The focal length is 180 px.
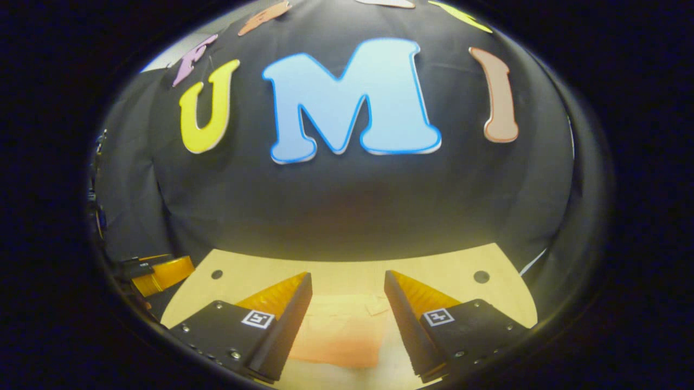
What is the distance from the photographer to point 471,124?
0.29m

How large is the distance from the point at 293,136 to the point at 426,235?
1.482 feet

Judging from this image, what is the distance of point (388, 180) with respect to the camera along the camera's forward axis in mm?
382

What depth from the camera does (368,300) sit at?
1.292 feet

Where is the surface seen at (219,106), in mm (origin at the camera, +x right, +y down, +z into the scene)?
(-333, -273, 298)

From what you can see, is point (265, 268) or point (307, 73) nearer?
point (307, 73)

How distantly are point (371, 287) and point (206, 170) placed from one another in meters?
0.66

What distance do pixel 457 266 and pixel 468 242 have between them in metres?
0.10

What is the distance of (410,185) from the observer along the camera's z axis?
382mm

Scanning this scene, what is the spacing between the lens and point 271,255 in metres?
0.57

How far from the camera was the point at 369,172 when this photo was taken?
1.237ft

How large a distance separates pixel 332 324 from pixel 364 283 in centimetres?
17.6

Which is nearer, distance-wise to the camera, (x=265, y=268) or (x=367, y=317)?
(x=367, y=317)

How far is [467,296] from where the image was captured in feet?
1.04

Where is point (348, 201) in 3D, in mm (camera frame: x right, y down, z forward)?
(2, 5, 418)

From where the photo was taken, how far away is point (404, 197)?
0.40m

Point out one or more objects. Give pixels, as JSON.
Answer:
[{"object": "shirt", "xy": [338, 332]}]
